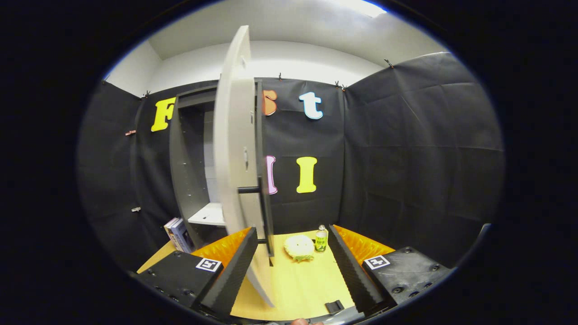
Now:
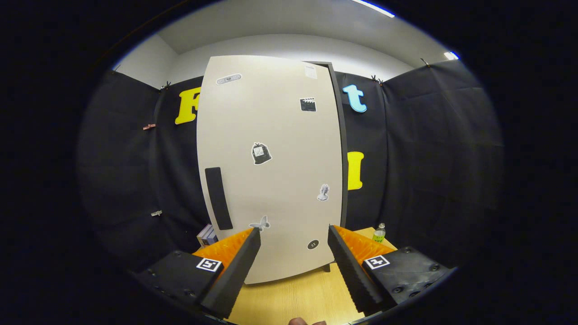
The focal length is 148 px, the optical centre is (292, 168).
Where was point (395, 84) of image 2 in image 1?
[357, 89]
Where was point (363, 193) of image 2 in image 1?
[317, 196]
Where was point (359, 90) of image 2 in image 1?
[317, 97]
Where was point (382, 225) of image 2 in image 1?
[322, 226]
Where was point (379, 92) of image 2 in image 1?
[340, 98]
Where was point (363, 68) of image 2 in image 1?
[327, 75]
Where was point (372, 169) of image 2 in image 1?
[326, 174]
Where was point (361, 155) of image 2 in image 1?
[314, 160]
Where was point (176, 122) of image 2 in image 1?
[152, 129]
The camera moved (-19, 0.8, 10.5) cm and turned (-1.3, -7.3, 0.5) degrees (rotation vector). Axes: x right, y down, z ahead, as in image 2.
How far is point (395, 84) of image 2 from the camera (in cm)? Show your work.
Match in image 1: (357, 89)
Lens distortion: too large to triangulate
Depth by eye ≈ 79.3 cm
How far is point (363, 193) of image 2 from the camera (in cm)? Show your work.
Match in image 1: (317, 196)
Lens distortion: too large to triangulate
Depth by eye ≈ 103.0 cm
